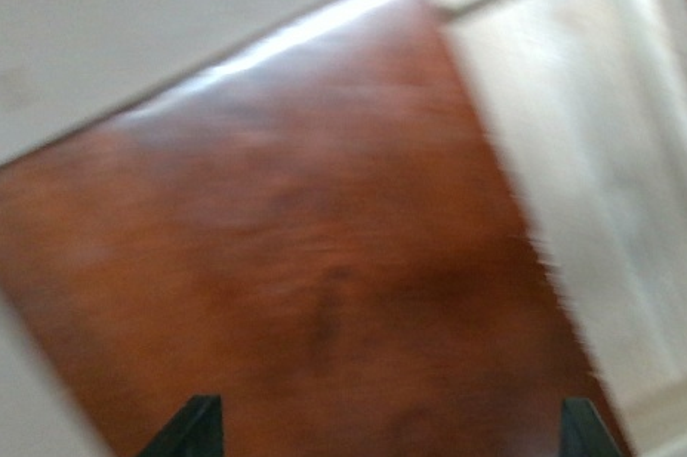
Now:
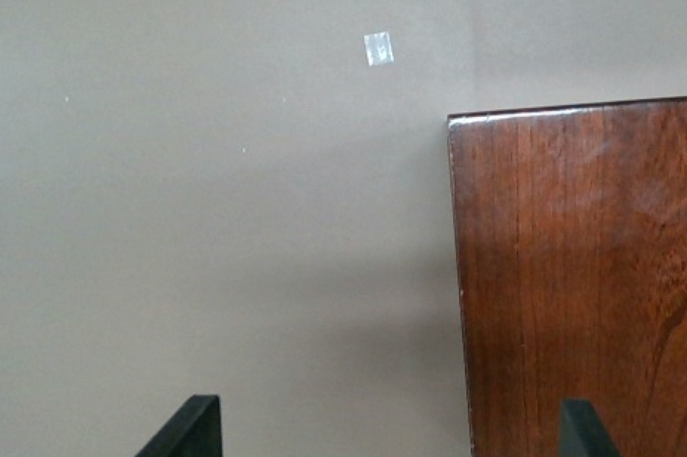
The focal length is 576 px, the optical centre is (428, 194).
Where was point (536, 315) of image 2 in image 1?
[161, 388]
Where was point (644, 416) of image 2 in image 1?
[343, 447]
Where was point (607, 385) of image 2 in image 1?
[283, 431]
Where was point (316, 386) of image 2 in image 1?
out of view
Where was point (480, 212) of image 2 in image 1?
[30, 300]
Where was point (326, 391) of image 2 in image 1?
out of view
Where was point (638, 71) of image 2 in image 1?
[318, 2]
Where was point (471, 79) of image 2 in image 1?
[135, 85]
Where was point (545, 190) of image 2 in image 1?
[92, 245]
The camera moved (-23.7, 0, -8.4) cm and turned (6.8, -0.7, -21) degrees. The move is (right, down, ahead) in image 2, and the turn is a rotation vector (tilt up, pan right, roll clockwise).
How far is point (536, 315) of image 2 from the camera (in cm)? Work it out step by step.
Match in image 1: (161, 388)
Lens distortion: small
With the camera's turn undone = (161, 388) rotated by (-6.8, 0.7, 21) degrees = (94, 351)
Parallax in x = 94 - 536 = -442 px
Pixels from centre = 94 - 428 = -334 px
Depth = (focal length · move right - pixels from centre · move ahead) / parallax = (576 · (-23.7) - (-334) · (-8.4)) / (-442) = (-13651.2 - 2805.6) / (-442) = -16456.8 / (-442) = 37.2 cm
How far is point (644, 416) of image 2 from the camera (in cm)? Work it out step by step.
Match in image 1: (343, 447)
Lens distortion: small
With the camera's turn undone = (343, 447) rotated by (-6.8, 0.7, 21) degrees = (243, 481)
Parallax in x = 243 - 644 = -401 px
Pixels from centre = 243 - 428 = -185 px
Depth = (focal length · move right - pixels from centre · move ahead) / parallax = (576 · (-23.7) - (-185) · (-8.4)) / (-401) = (-13651.2 - 1554) / (-401) = -15205.2 / (-401) = 37.9 cm
